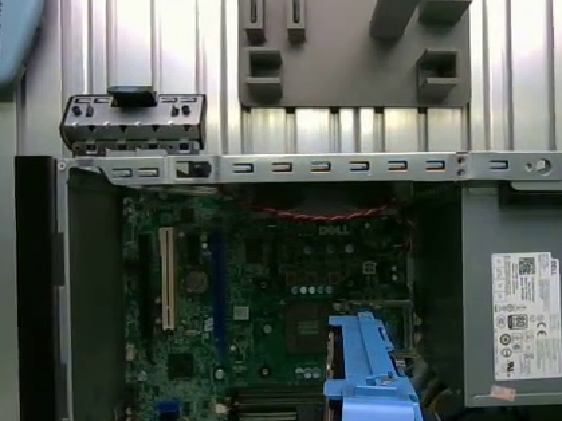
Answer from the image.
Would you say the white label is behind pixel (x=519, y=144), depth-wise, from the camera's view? no
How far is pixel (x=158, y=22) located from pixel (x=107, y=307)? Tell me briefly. Approximately 25.3 centimetres.
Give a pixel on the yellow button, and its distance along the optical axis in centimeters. I can't spot any yellow button.
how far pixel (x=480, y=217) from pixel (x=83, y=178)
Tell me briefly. I'd say 24.8 centimetres.
